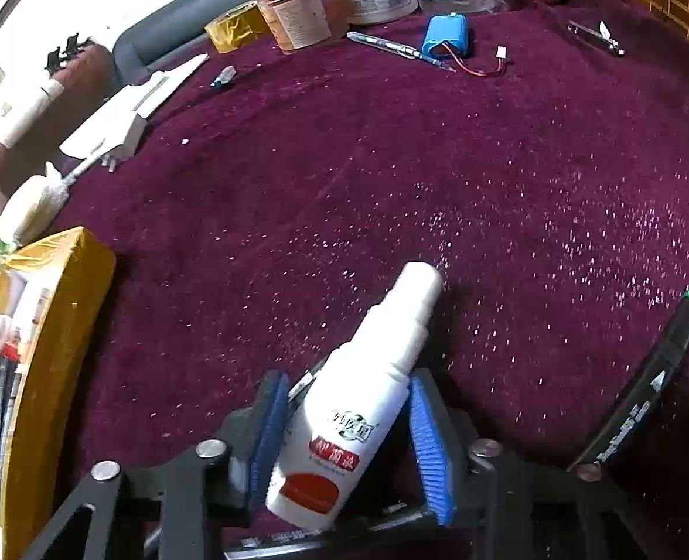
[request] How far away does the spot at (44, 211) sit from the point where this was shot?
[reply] approx. 34.5 centimetres
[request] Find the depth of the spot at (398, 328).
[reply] approx. 11.2 centimetres
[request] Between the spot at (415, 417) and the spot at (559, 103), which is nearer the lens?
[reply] the spot at (415, 417)
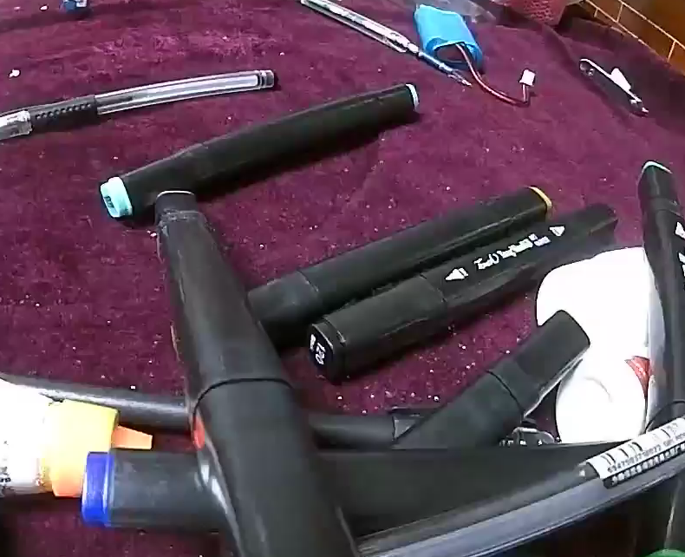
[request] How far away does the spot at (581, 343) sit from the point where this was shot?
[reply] approx. 12.2 centimetres
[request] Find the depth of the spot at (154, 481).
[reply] approx. 7.8 centimetres
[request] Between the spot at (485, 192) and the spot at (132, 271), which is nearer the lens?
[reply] the spot at (132, 271)
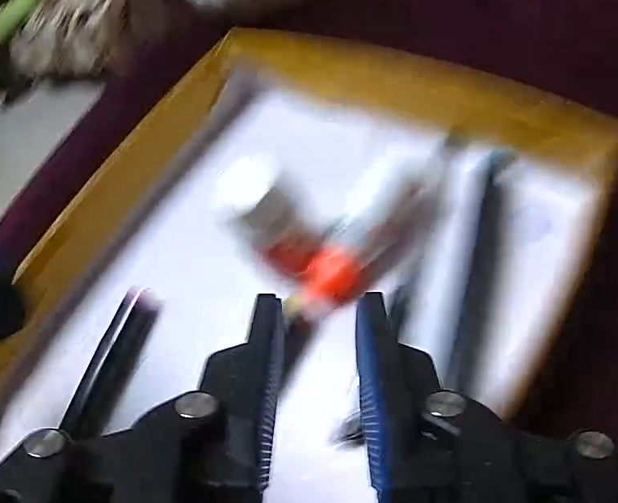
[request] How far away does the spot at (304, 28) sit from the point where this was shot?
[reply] approx. 31.3 centimetres
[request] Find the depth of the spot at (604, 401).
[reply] approx. 14.7 centimetres
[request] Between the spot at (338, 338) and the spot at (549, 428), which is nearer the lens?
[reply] the spot at (549, 428)
